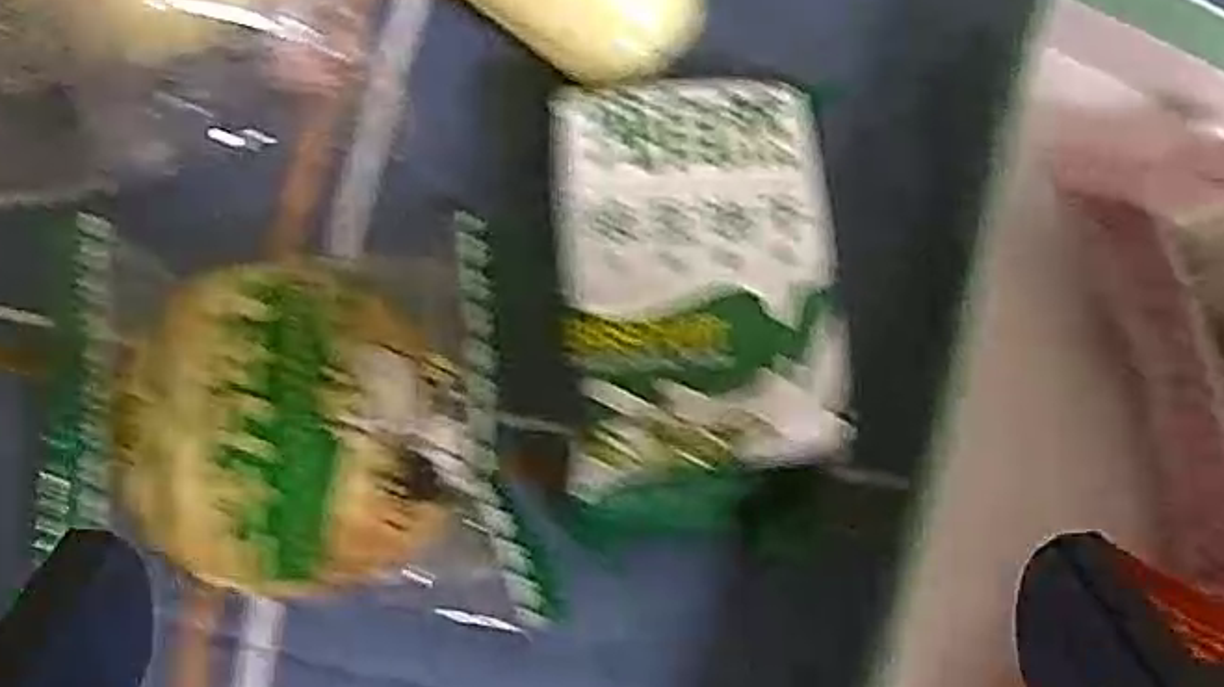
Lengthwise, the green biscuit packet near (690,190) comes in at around 2.7 in.
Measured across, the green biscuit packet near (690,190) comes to 1.6 in.
